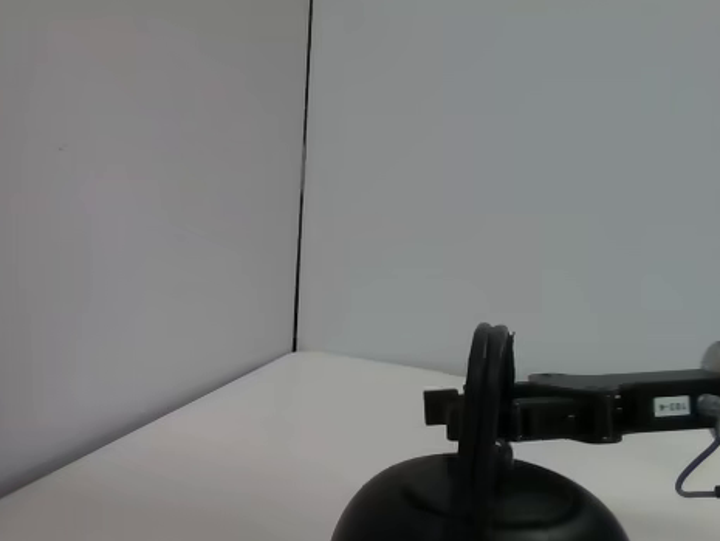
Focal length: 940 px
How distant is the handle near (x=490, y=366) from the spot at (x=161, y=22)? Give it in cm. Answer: 40.7 cm
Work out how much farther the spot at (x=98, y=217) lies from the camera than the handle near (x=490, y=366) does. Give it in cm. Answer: 24.2 cm
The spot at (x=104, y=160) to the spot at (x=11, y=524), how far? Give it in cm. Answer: 24.6 cm
